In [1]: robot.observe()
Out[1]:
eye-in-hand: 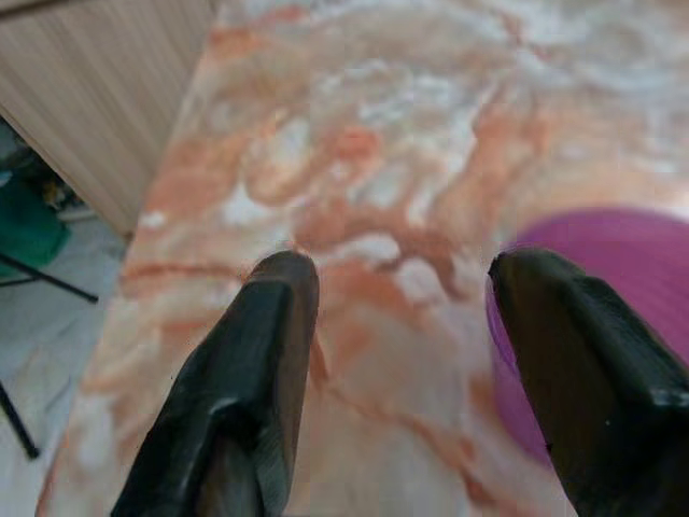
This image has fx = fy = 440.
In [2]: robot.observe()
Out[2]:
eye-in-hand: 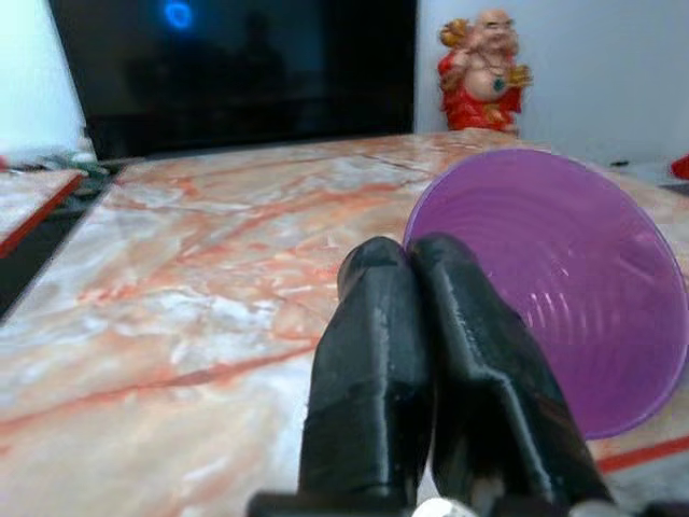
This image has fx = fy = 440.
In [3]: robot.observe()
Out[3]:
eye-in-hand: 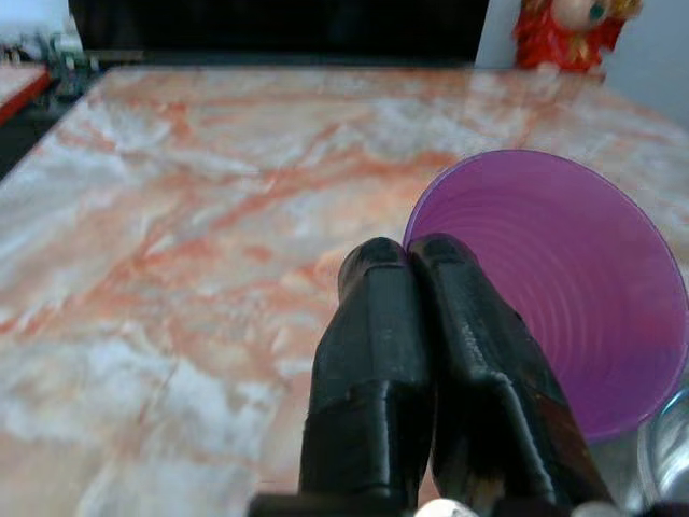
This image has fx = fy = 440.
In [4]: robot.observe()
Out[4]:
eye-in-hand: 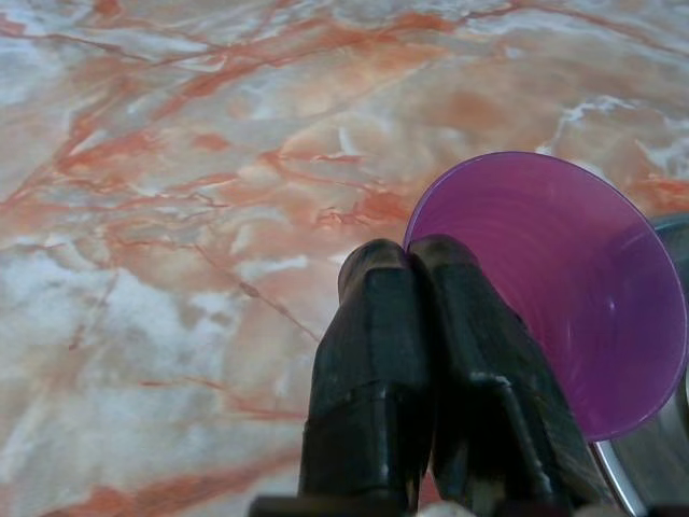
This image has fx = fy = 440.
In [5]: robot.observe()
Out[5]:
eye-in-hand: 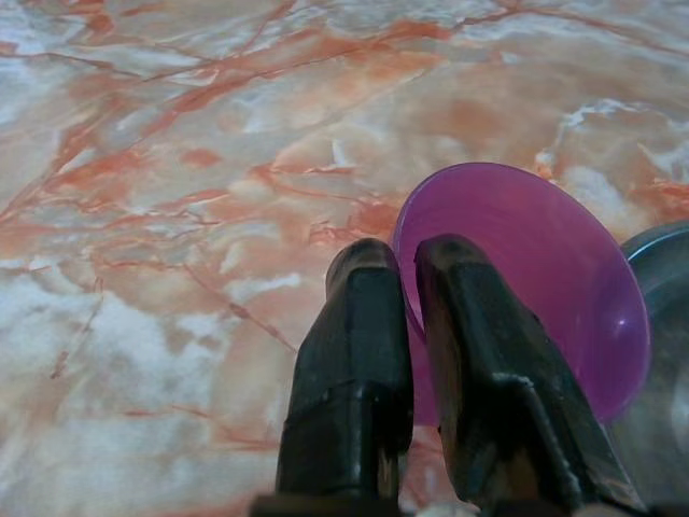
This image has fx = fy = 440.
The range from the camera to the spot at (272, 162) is 286 mm.
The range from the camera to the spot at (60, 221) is 251 mm.
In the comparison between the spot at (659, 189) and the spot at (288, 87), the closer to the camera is the spot at (659, 189).
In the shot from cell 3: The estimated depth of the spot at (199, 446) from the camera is 231 mm.
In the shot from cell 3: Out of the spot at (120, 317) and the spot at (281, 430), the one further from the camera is the spot at (120, 317).
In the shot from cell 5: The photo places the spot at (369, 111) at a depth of 326 mm.
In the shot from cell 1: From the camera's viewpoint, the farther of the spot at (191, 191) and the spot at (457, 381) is the spot at (191, 191).
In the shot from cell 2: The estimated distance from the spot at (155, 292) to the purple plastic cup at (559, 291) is 414 mm.
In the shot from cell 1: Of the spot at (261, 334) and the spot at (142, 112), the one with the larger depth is the spot at (142, 112).
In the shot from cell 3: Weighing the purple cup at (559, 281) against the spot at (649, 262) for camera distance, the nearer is the spot at (649, 262).
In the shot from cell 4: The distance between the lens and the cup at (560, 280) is 147 mm.
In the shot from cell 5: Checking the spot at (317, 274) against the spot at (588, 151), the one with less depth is the spot at (317, 274).
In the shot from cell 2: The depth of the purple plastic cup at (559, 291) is 140 mm.
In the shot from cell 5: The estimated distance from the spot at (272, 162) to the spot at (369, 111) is 91 mm.
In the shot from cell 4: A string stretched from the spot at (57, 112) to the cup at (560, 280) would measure 354 mm.
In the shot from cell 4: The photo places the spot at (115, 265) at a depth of 227 mm.
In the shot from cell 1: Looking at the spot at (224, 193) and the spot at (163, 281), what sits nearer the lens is the spot at (163, 281).
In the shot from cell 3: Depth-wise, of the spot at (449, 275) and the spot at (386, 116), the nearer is the spot at (449, 275).
